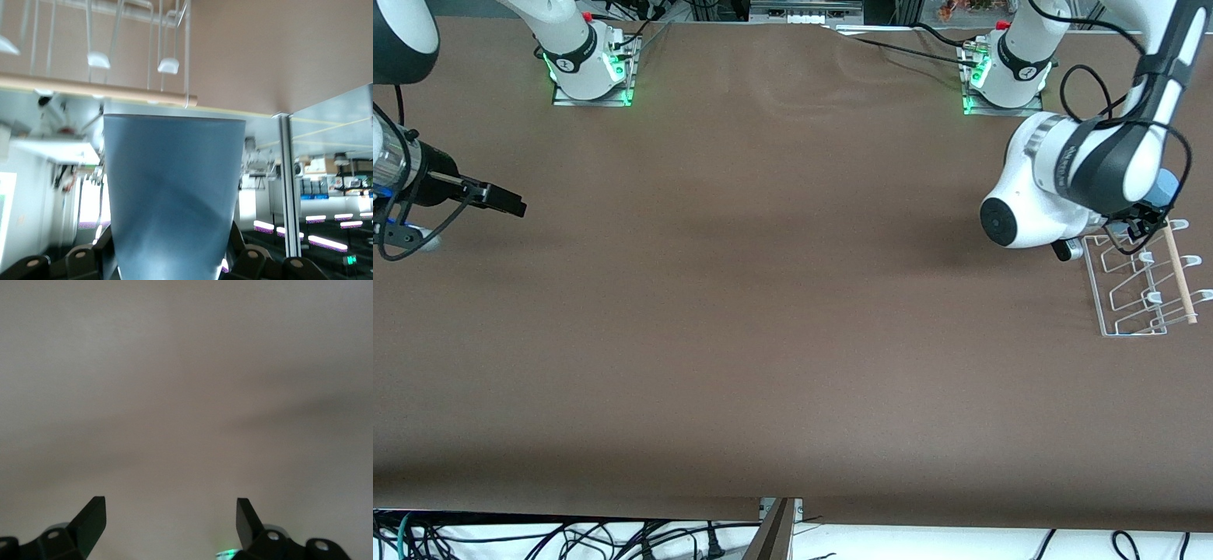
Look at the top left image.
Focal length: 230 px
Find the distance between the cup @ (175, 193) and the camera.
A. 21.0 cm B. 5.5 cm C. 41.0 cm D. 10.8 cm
D. 10.8 cm
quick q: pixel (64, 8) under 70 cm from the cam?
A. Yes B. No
A. Yes
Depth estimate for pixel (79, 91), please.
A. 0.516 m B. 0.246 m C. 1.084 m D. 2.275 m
B. 0.246 m
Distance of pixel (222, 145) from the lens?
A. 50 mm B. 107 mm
B. 107 mm
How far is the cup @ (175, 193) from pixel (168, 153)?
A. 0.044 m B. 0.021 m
B. 0.021 m
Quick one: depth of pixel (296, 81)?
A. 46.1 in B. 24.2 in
B. 24.2 in
